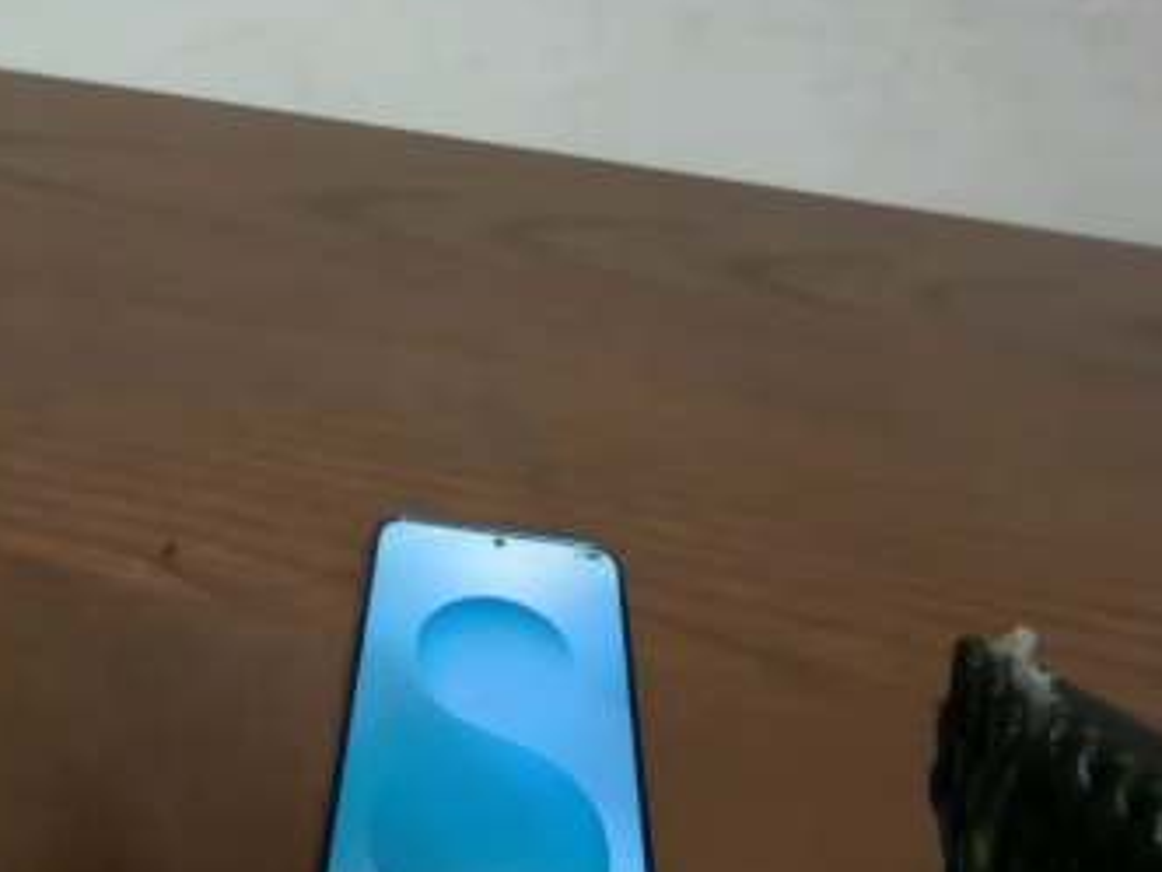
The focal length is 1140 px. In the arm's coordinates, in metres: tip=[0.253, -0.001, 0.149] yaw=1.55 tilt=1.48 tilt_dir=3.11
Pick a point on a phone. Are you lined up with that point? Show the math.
Phone: pixel (488, 807)
Spot straight below the gripper: below the image
Offset right in the image ≈ 0.040 m
Offset up in the image ≈ 0.104 m
Image right, in the arm's axes = (cos(yaw), sin(yaw)) = (cos(1.55), sin(1.55)) = (0.021, 1.000)
Image up, in the arm's axes = (-sin(yaw), cos(yaw)) = (-1.000, 0.021)
Move = offset right * image right + offset up * image up = 0.040 * (0.021, 1.000) + 0.104 * (-1.000, 0.021) = (-0.103, 0.042) m
Goal = tip + move = (0.253, -0.001) + (-0.103, 0.042) = (0.150, 0.041) m
Length of the move = sqrt((-0.103)^2 + 0.042^2) = 0.111 m
Lined up (within 0.02 m)? 0.111 >= 0.02, so no
